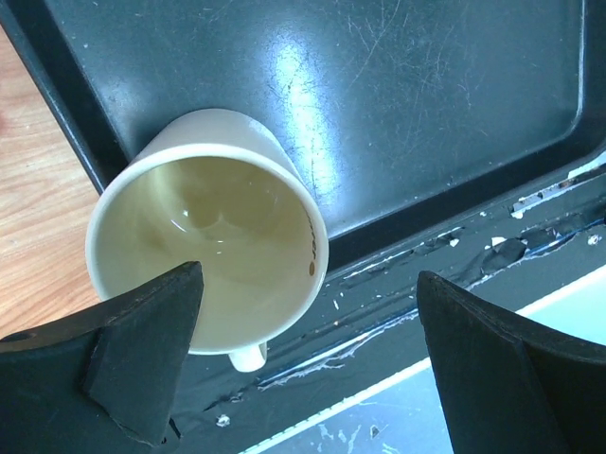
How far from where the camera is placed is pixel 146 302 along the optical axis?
103 mm

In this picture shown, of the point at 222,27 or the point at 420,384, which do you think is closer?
the point at 222,27

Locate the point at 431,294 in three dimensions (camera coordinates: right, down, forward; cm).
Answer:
(4.4, 2.3, 13.1)

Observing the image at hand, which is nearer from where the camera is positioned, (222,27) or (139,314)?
(139,314)

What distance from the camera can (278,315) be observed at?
0.497ft

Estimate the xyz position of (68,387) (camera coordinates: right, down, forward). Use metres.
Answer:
(-0.046, 0.030, 0.070)

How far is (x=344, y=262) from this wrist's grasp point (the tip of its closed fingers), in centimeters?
9.2

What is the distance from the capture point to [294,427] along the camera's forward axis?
0.293 metres

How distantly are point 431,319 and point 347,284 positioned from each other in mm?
136

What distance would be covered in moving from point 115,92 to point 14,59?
4.2cm

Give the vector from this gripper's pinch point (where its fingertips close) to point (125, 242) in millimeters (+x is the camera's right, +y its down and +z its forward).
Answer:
(-74, -14, 0)

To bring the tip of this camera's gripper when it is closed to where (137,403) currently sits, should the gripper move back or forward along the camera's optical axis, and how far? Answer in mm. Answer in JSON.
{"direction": "back", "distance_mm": 51}

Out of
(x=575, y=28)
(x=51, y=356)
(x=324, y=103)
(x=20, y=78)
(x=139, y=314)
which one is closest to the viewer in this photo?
(x=51, y=356)

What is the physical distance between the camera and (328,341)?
276 millimetres

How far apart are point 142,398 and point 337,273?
0.487 ft

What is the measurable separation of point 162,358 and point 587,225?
1.189ft

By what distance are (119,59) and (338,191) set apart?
13.9cm

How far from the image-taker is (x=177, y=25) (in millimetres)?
181

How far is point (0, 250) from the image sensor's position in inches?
7.56

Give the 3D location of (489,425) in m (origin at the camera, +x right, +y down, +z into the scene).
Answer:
(0.044, 0.047, 0.089)

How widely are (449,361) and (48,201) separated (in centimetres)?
20.4

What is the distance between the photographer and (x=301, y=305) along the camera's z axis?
14.6cm

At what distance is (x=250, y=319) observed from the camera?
15.8 cm

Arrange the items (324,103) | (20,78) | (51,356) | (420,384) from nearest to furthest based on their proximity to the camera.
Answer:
1. (51,356)
2. (20,78)
3. (324,103)
4. (420,384)

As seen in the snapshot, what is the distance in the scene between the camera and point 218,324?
15.7 cm

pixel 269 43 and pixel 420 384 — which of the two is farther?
pixel 420 384

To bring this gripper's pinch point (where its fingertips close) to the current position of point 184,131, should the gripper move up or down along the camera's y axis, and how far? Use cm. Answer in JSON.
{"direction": "up", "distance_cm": 5.5}
